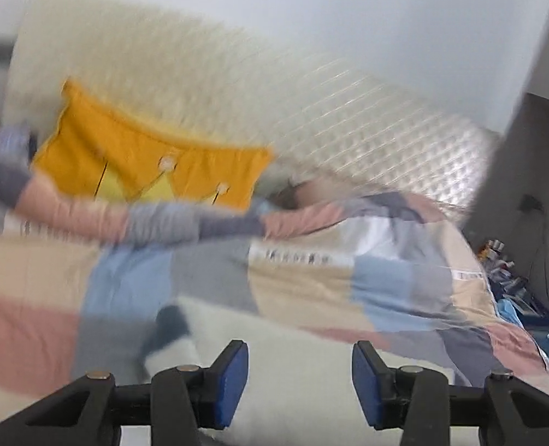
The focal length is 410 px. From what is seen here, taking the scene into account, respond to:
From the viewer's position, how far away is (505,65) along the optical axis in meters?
1.465

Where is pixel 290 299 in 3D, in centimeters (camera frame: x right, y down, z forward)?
(3.3, 15.6, 83.8)

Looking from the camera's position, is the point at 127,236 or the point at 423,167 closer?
the point at 127,236

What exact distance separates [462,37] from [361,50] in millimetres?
451

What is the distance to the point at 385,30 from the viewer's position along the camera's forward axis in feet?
4.390

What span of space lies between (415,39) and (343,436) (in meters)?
1.393

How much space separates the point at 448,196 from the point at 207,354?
4.249ft

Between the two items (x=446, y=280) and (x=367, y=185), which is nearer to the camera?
(x=446, y=280)

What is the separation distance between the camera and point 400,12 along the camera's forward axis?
1.318 metres

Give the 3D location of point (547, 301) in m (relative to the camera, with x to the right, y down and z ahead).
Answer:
(1.227, 0.332, 1.535)

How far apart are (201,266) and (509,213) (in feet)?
5.024

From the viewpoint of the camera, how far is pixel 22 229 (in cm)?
71.1

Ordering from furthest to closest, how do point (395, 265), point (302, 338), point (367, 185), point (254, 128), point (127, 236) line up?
point (367, 185) → point (254, 128) → point (395, 265) → point (127, 236) → point (302, 338)

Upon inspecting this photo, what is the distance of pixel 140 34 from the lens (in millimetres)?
1092

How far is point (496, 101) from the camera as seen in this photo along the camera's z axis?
1.522 meters

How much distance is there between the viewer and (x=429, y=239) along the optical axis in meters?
1.164

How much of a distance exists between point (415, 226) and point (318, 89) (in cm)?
53.0

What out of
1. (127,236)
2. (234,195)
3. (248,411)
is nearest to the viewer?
(248,411)

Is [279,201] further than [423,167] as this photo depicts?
No

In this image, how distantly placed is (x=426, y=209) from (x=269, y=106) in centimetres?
60.6

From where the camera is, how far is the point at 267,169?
1295 mm

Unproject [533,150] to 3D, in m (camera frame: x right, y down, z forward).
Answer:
(1.159, -0.354, 1.581)

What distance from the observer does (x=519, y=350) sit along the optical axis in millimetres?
900
